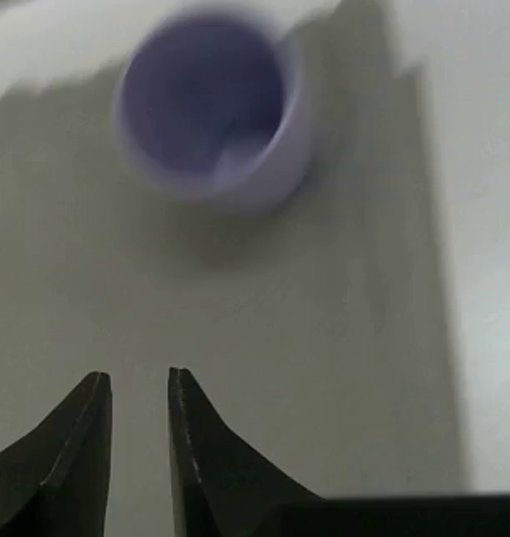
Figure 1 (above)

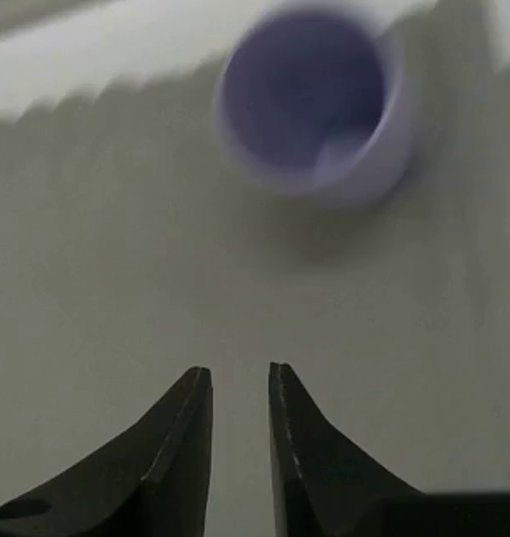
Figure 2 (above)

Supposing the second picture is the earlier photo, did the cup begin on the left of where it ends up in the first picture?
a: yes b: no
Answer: b
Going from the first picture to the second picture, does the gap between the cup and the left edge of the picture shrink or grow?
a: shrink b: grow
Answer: b
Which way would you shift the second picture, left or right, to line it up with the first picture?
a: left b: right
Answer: a
